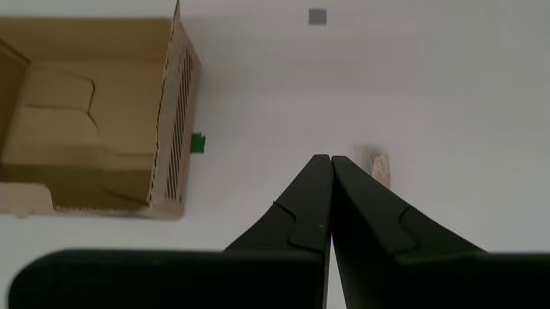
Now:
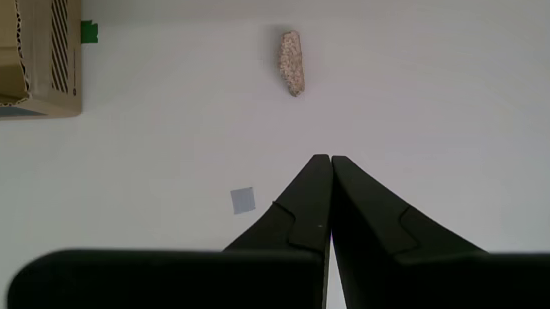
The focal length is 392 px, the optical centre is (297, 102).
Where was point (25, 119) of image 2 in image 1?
[134, 217]
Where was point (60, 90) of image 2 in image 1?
[171, 198]
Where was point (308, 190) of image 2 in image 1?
on the gripper
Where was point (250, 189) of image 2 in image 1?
out of view
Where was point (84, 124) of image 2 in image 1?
[182, 227]
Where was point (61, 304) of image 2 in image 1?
on the gripper
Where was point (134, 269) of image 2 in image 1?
on the gripper
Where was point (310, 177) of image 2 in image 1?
on the gripper
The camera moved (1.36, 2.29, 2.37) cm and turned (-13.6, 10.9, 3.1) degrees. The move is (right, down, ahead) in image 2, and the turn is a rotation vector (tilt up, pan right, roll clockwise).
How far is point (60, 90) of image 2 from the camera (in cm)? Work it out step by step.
Same point in image 1: (171, 198)
Lens distortion: small
Without the rotation = (171, 198) rotated by (13.6, -10.9, -3.1) degrees = (91, 116)
Parallax in x = 91 − 60 = 31 px
Pixels from centre = 91 − 297 = -206 px
Depth = (focal length × move right − pixels from centre × move ahead) ÷ parallax = (392 × 1.36 − (-206) × 2.37) ÷ 31 = (533.12 − (-488.22)) ÷ 31 = 1021.34 ÷ 31 = 32.9 cm
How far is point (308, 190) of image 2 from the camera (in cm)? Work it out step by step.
Same point in image 1: it moves with the camera, so can't triangulate
Estimated depth ≈ 8.2 cm
